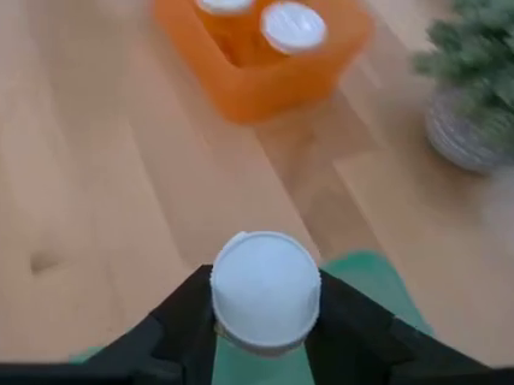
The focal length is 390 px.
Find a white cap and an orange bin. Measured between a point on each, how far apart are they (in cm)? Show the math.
White cap: at (293, 28), depth ≈ 28.7 cm
Orange bin: at (259, 84), depth ≈ 27.7 cm
Gap across the image ≈ 5.2 cm
Depth gap = 28.7 − 27.7 = 1.0 cm
Straight-line distance = √(gap across the image² + depth gap²) = √(5.2² + 1.0²) = 5.3 cm
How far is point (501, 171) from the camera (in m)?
0.332
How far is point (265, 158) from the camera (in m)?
0.315
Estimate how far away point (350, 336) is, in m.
0.069
